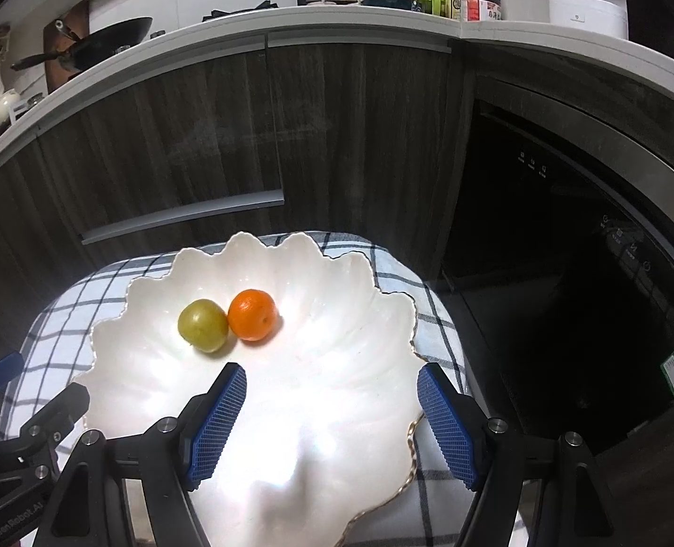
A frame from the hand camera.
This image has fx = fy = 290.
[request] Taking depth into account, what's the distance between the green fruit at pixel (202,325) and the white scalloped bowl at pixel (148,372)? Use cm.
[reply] 7.6 centimeters
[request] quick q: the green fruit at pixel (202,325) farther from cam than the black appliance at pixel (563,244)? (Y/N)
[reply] N
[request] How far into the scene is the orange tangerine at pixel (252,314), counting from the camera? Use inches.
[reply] 9.5 inches, roughly.
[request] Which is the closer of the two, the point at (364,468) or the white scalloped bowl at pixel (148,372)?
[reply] Going with the point at (364,468).
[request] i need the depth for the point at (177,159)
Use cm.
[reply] That's 50.3 centimeters.
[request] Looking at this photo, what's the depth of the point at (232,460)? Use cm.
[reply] Maybe 17.5 centimeters.
